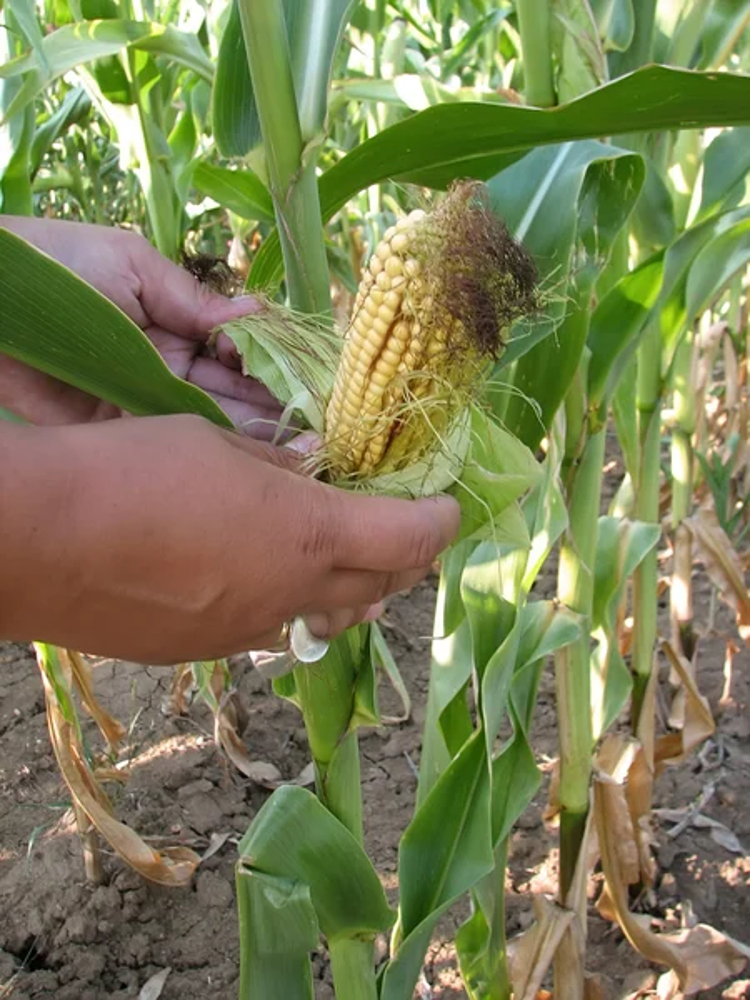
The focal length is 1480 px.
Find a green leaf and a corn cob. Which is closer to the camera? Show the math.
Green leaf: at (562, 242), depth ~ 85.8 cm
Corn cob: at (422, 334), depth ~ 73.3 cm
Compare the depths: 73.3 < 85.8
Answer: corn cob
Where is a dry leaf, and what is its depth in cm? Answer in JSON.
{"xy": [94, 794], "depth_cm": 124.7}
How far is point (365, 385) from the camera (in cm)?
75.5
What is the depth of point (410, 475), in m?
0.790
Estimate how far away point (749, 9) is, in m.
1.031
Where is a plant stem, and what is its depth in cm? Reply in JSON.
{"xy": [579, 654], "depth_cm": 100.9}
